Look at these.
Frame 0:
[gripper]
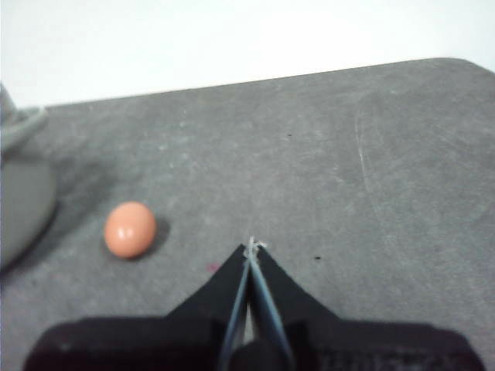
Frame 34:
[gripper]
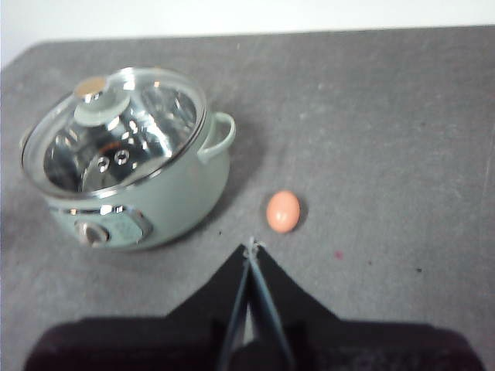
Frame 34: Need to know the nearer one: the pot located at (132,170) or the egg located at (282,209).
The egg.
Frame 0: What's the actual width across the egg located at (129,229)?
1.8 inches.
